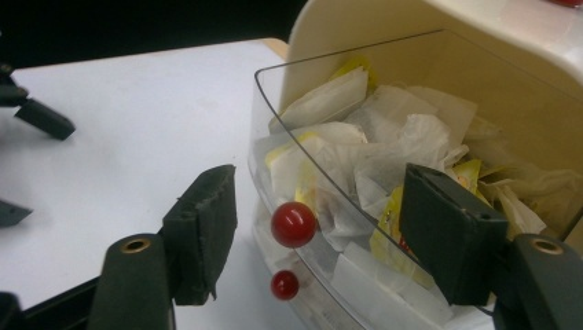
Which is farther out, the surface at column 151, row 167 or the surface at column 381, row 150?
surface at column 151, row 167
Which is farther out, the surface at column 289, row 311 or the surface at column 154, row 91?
surface at column 154, row 91
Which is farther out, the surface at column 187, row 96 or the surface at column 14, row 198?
surface at column 187, row 96
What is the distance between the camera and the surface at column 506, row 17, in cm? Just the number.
8.2
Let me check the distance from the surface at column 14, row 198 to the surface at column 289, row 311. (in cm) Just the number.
23.2
